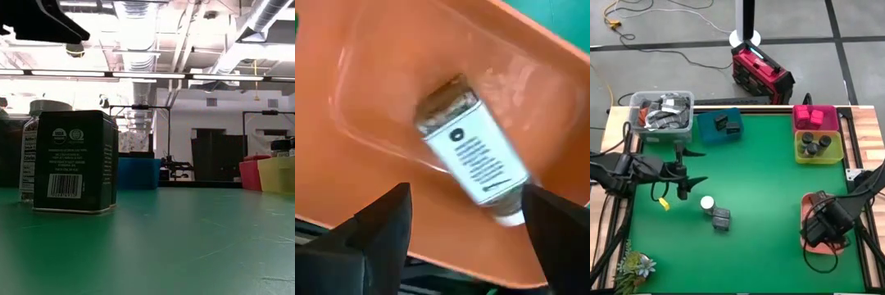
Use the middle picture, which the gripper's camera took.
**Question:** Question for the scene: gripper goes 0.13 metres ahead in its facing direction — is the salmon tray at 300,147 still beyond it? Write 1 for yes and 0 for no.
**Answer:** 0

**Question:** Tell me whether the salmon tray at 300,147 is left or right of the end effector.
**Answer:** left

